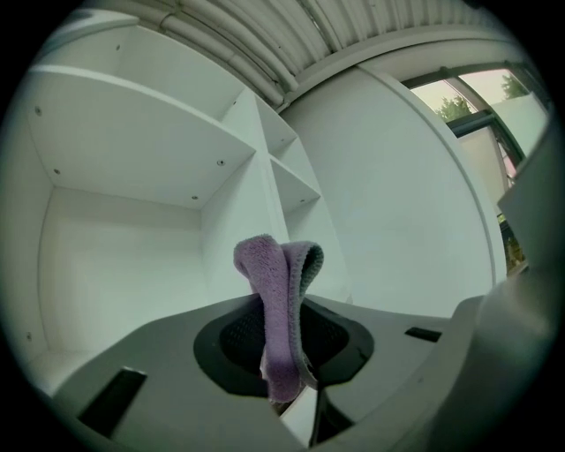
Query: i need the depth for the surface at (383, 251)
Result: The camera is 583mm from the surface at (383, 251).
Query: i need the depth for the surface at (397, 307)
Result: The camera is 498mm from the surface at (397, 307).
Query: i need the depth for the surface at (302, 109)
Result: The camera is 931mm from the surface at (302, 109).
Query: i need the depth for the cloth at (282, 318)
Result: The camera is 73mm from the cloth at (282, 318).
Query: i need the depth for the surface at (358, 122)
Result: The camera is 680mm from the surface at (358, 122).
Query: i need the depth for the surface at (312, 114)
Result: The camera is 871mm from the surface at (312, 114).
